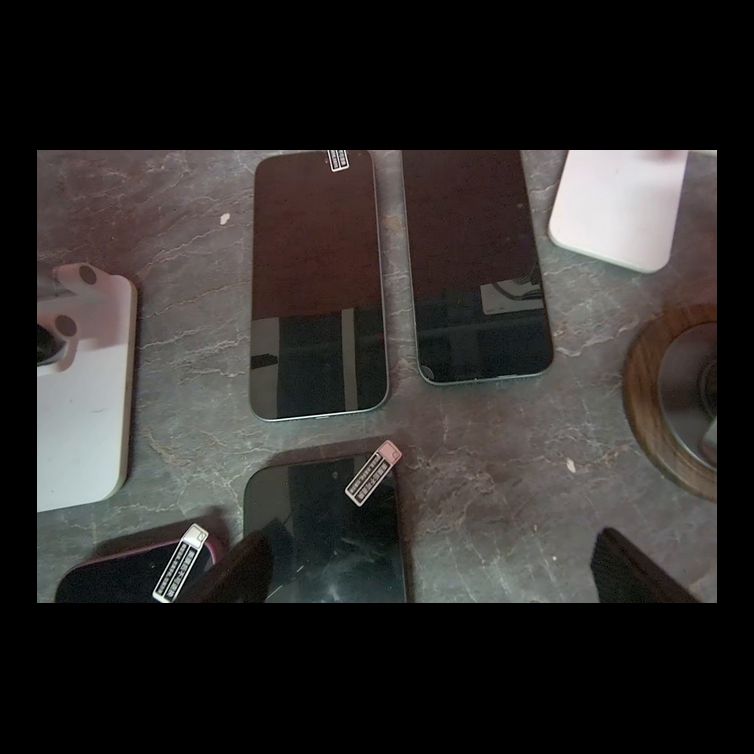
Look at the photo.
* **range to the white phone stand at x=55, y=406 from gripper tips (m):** 0.199
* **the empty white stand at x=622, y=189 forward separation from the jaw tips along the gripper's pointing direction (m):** 0.148
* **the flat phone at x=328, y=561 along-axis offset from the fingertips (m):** 0.034
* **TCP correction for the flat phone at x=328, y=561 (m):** 0.043 to the left, 0.055 down
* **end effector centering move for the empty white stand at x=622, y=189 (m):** 0.114 to the right, 0.083 up
